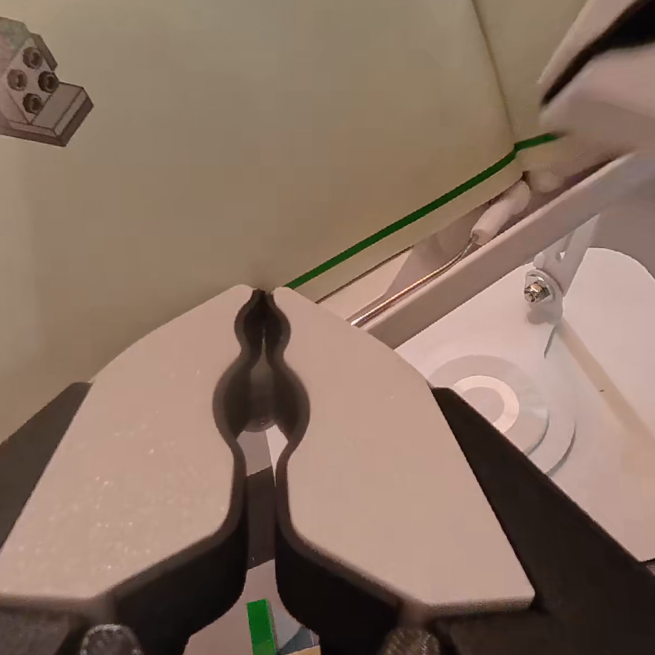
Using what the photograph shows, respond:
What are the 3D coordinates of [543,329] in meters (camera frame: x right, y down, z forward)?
(0.112, 0.002, 0.321)

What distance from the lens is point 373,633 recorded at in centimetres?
6.8

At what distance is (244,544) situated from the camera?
7.5 cm

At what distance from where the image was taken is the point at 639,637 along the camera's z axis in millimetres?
64

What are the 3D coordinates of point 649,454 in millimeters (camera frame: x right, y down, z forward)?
(144, 59, 280)

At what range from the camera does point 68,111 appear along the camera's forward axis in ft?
0.362

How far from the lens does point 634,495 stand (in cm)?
27.1

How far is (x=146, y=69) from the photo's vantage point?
114mm

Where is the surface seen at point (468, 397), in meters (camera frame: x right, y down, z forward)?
(0.070, 0.037, 0.308)

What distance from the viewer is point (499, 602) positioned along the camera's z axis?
0.066 m

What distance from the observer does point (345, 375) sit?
0.323ft

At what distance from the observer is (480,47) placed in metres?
0.141
